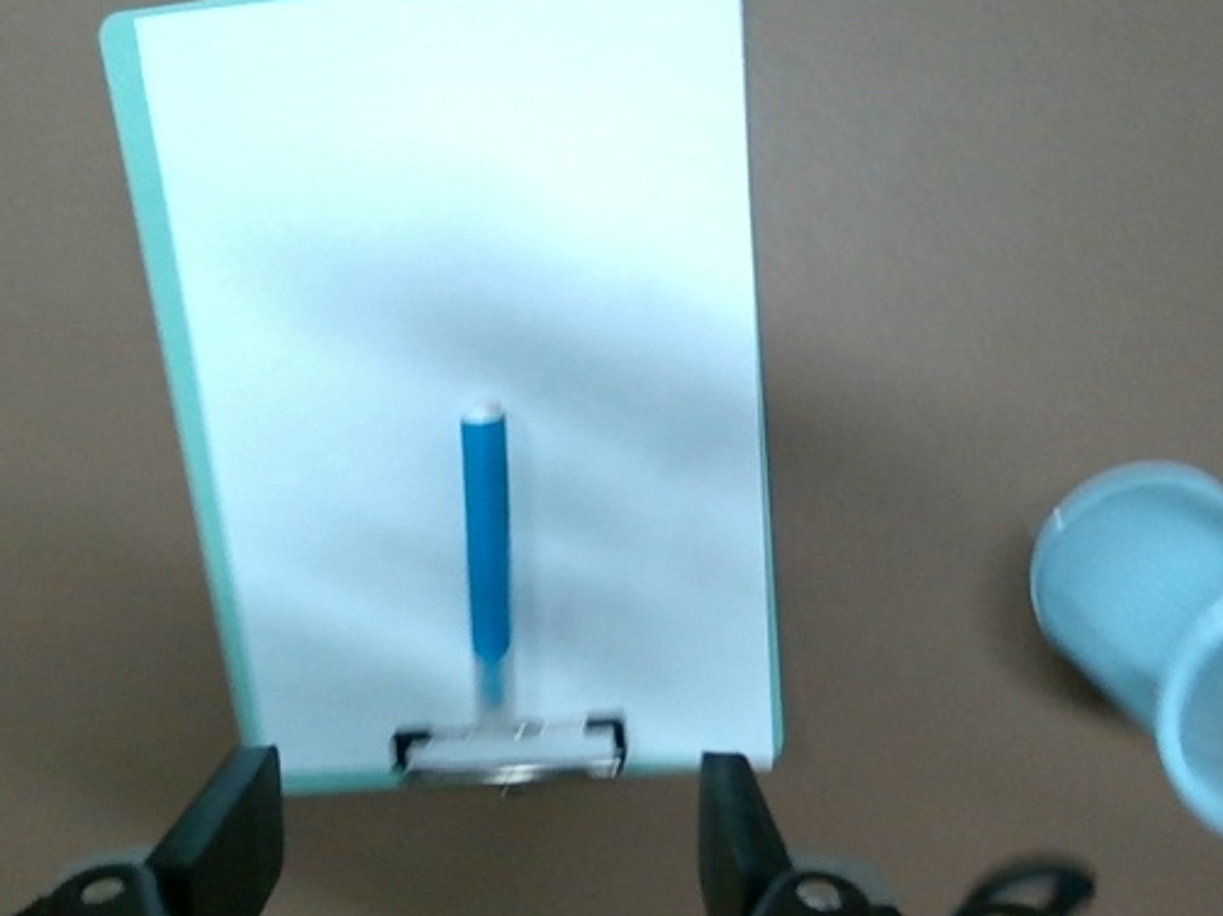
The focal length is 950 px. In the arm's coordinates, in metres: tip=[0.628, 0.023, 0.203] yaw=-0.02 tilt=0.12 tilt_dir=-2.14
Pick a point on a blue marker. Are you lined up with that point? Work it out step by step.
Blue marker: pixel (486, 459)
Going straight down, the gripper lands at: (557, 492)
Offset right in the picture: about -0.025 m
Offset up in the picture: about 0.015 m
Picture right, in the arm's axes = (cos(yaw), sin(yaw)) = (cos(-0.02), sin(-0.02)) = (1.000, -0.020)
Picture up, in the arm's axes = (-sin(yaw), cos(yaw)) = (0.020, 1.000)
Move = offset right * picture right + offset up * picture up = -0.025 * (1.000, -0.020) + 0.015 * (0.020, 1.000) = (-0.025, 0.015) m
New position = tip + move = (0.628, 0.023) + (-0.025, 0.015) = (0.603, 0.038) m
Distance to move = sqrt((-0.025)^2 + 0.015^2) = 0.029 m
Lined up (within 0.02 m)? 0.029 >= 0.02, so no
